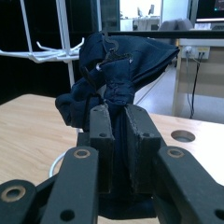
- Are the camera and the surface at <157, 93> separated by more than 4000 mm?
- No
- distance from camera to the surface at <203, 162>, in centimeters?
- 36.6 cm
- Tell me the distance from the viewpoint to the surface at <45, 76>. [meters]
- 1.498 m
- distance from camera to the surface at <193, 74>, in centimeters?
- 144.3 cm
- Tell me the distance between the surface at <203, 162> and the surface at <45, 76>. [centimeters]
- 136.0 cm
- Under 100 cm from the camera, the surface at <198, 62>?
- No
